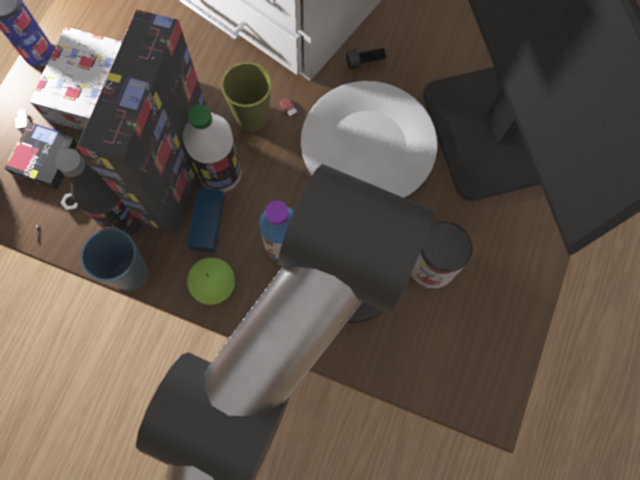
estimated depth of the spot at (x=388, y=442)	151.1 cm
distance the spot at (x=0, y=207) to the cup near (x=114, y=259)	21.5 cm
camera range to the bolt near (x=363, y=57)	103.9 cm
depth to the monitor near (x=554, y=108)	79.0 cm
